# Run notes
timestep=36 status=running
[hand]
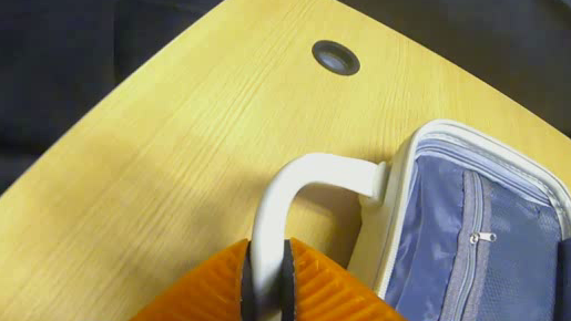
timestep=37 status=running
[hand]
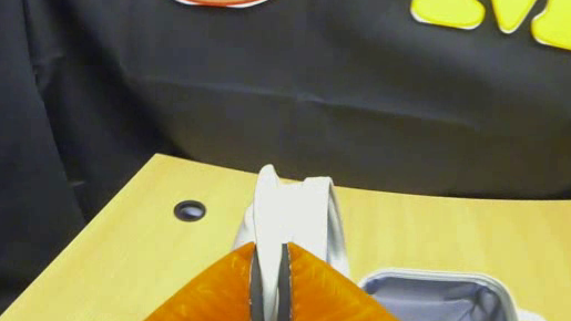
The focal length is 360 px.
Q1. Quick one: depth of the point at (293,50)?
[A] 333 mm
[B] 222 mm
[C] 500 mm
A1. C

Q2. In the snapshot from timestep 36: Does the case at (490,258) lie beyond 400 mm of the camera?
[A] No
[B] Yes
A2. A

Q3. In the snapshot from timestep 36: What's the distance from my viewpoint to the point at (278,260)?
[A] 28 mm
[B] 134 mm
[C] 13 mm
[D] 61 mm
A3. B

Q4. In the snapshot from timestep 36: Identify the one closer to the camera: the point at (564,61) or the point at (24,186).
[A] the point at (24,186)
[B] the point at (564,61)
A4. A

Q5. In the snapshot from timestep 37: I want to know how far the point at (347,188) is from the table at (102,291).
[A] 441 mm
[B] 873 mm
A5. A

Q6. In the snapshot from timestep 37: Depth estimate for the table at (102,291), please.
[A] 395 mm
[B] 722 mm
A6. A

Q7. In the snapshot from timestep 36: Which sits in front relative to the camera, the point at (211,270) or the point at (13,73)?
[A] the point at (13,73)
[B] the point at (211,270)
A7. B

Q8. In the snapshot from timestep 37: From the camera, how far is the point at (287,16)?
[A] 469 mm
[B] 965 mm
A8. A

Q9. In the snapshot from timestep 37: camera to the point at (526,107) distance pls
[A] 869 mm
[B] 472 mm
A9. B

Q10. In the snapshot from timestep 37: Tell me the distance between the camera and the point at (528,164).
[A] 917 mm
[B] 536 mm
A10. B

